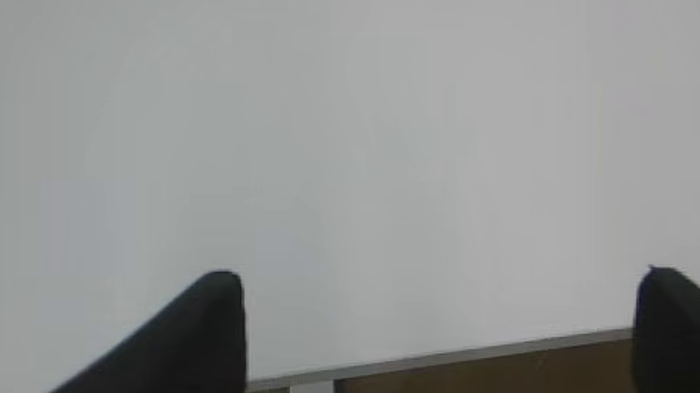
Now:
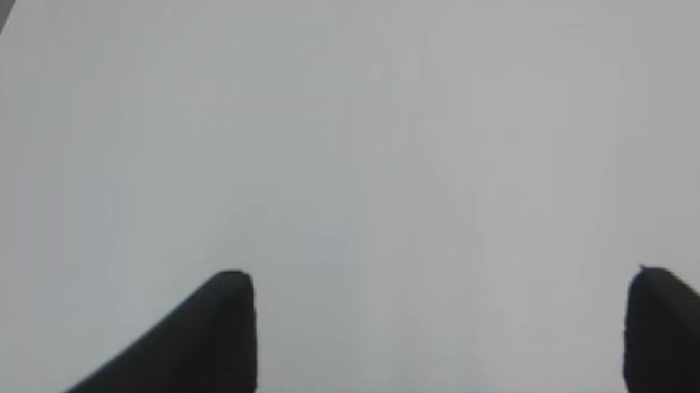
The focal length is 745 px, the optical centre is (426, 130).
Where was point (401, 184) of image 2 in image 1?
[344, 161]
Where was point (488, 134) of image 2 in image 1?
[424, 100]
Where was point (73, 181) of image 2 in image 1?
[14, 204]
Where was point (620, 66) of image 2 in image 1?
[545, 14]
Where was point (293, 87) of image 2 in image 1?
[225, 80]
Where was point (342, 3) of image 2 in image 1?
out of view
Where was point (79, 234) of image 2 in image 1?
[28, 256]
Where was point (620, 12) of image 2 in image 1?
out of view
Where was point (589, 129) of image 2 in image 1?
[522, 81]
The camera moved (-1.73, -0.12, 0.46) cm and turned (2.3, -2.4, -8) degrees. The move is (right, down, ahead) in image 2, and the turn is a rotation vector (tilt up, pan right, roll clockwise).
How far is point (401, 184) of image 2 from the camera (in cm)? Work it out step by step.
Match in image 1: (344, 161)
Lens distortion: small
With the camera's turn undone = (344, 161) rotated by (-2.3, 2.4, 8) degrees = (370, 181)
Shift in x = 370 − 401 = -31 px
Pixels from centre = 370 − 426 = -56 px
Depth = (focal length × move right − pixels from centre × move ahead) / shift = (745 × (-1.73) − (-56) × 0.46) / (-31) = (-1288.85 − (-25.76)) / (-31) = -1263.09 / (-31) = 40.7 cm
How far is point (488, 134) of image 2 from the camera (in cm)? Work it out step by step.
Match in image 1: (424, 100)
Lens distortion: small
With the camera's turn undone = (424, 100) rotated by (-2.3, 2.4, 8) degrees = (457, 132)
Shift in x = 457 − 488 = -31 px
Pixels from centre = 457 − 426 = 31 px
Depth = (focal length × move right − pixels from centre × move ahead) / shift = (745 × (-1.73) − 31 × 0.46) / (-31) = (-1288.85 − 14.26) / (-31) = -1303.11 / (-31) = 42.0 cm
